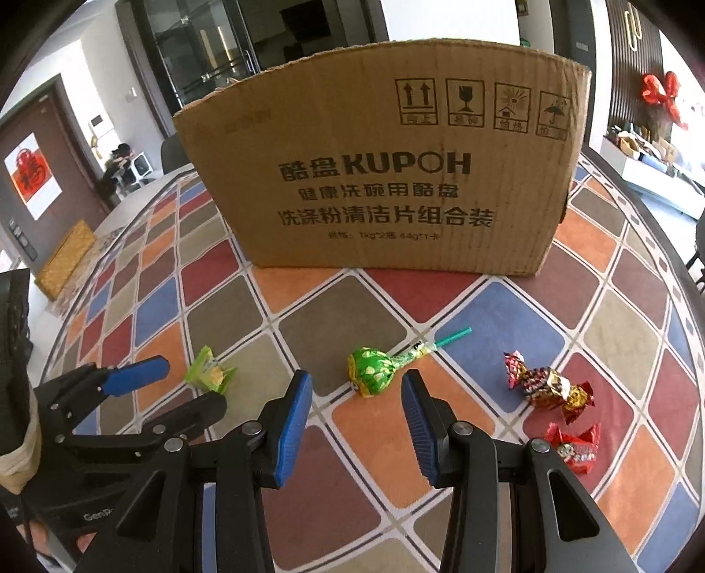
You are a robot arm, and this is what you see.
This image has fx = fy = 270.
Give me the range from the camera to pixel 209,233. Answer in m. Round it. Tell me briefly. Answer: Approximately 0.30 m.
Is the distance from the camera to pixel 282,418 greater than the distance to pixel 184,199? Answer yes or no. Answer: no
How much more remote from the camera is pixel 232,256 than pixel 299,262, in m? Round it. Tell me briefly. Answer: About 0.04 m.
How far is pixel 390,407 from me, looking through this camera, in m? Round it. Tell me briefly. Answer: 0.14 m from the camera.
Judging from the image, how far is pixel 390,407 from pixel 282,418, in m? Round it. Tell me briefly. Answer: Roughly 0.07 m in a straight line.
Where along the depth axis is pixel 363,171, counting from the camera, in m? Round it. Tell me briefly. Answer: Around 0.13 m.
